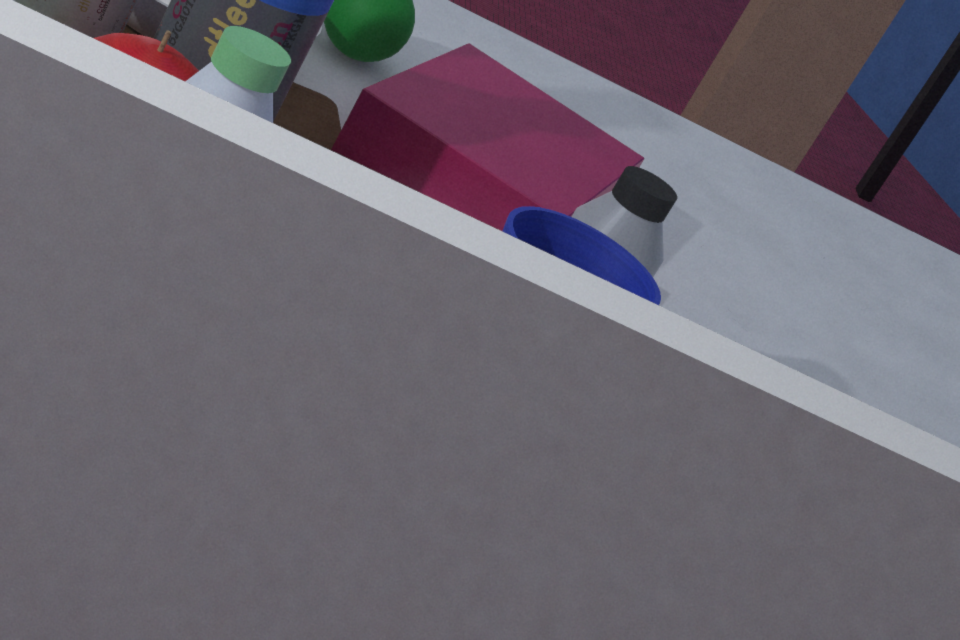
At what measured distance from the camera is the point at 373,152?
3.435ft

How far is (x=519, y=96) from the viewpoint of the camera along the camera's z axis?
1150 millimetres

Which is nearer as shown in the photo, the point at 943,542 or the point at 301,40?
the point at 943,542

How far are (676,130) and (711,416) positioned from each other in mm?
953

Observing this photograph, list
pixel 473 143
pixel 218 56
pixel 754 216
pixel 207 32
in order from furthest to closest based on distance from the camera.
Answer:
pixel 754 216 > pixel 473 143 > pixel 207 32 > pixel 218 56

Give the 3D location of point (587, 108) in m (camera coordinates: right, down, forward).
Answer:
(0.075, -0.147, 1.341)

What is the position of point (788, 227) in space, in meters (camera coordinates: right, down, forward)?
(0.215, -0.064, 1.340)

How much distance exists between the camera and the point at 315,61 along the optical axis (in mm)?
1165

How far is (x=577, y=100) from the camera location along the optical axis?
1345mm

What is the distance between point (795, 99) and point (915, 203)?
1491mm

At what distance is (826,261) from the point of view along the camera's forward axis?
1319 millimetres

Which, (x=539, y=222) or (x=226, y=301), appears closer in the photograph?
(x=226, y=301)

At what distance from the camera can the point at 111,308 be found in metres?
0.449

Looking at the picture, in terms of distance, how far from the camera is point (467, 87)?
3.669ft

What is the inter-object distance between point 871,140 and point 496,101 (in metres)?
3.375

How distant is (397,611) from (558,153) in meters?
0.638

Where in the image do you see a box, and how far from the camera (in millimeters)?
(481, 139), 1060 millimeters

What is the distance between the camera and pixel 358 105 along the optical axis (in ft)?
3.419
